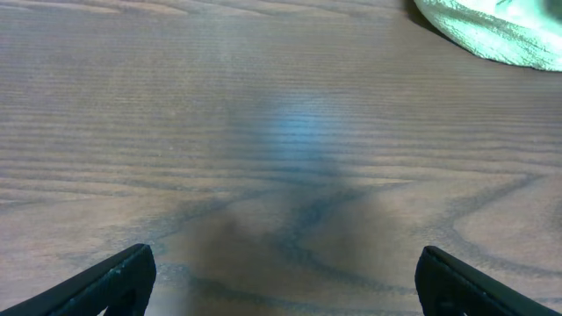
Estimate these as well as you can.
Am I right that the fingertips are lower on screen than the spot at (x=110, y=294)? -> No.
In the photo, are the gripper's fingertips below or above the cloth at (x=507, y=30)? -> In the photo, the gripper's fingertips are below the cloth at (x=507, y=30).
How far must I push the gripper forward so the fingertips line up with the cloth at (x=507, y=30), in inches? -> The along-axis distance from the fingertips to the cloth at (x=507, y=30) works out to 9.8 in.
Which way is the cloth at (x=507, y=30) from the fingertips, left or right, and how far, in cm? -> Lining my fingers up with the cloth at (x=507, y=30) takes a sideways move of 23.1 cm right.
